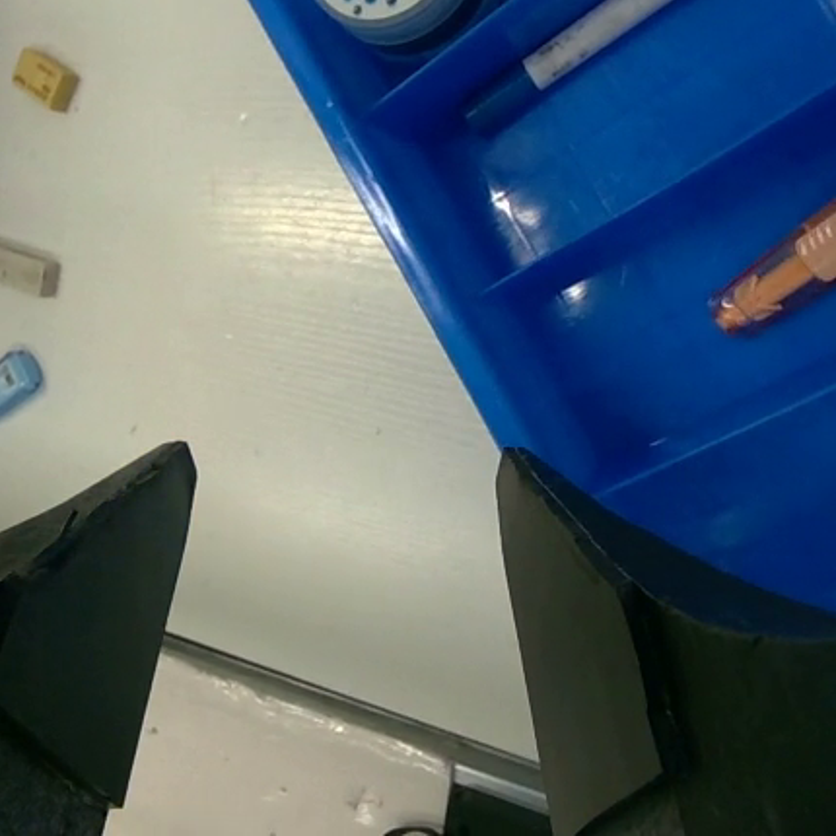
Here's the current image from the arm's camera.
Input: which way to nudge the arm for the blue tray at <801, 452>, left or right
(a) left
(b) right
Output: b
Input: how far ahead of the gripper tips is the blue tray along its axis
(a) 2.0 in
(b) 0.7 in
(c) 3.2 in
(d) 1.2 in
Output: c
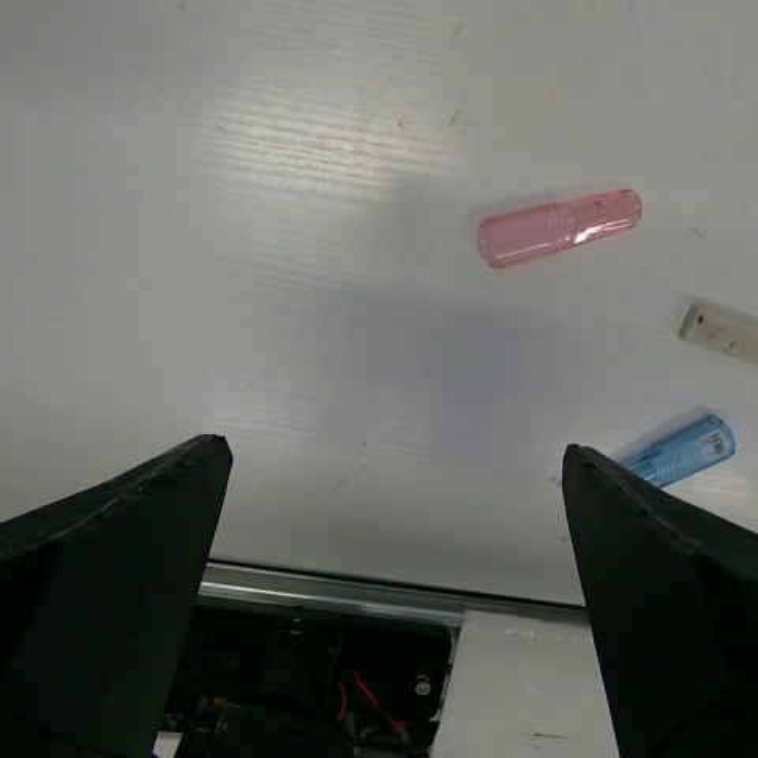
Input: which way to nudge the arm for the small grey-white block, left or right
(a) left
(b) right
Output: b
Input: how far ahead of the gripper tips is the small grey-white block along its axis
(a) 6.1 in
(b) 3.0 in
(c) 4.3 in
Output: a
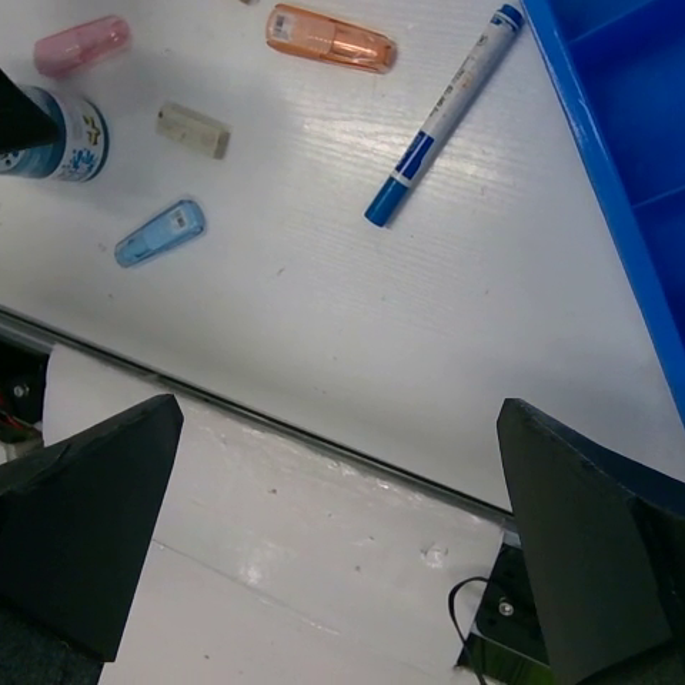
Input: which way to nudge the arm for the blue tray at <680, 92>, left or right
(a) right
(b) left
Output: a
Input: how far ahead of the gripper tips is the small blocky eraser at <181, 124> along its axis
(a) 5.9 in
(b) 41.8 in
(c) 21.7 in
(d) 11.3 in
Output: d
